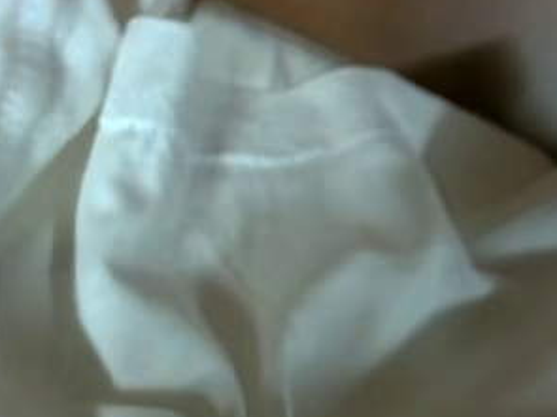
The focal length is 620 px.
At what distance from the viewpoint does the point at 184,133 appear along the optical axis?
16.7cm

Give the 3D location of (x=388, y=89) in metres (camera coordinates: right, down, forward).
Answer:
(0.030, -0.033, 0.178)

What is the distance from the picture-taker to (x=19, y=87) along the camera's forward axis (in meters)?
0.154

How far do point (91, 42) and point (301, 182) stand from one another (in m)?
0.068

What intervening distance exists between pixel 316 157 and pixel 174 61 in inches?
1.88

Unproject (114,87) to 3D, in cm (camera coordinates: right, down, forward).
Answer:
(-4.3, -3.1, 15.9)

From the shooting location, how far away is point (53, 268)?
0.555 feet

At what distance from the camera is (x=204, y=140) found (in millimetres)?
170

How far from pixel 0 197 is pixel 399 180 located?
112 mm

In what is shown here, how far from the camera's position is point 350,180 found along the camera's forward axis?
17.9 centimetres

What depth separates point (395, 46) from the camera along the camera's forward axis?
0.591ft

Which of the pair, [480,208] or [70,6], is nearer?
[70,6]

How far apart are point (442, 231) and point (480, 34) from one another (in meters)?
0.058

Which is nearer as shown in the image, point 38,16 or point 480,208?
point 38,16

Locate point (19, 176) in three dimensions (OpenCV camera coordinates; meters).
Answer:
(-0.070, -0.009, 0.162)

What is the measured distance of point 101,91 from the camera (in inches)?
6.34

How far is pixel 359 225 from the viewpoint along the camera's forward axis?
180 mm

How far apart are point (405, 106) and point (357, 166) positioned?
22 millimetres

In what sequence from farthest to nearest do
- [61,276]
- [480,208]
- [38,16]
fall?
[480,208] → [61,276] → [38,16]

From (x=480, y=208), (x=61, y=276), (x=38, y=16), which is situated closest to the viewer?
(x=38, y=16)

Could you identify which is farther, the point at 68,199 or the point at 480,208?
the point at 480,208

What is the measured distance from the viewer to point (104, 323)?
6.77 inches

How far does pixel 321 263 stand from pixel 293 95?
0.049m
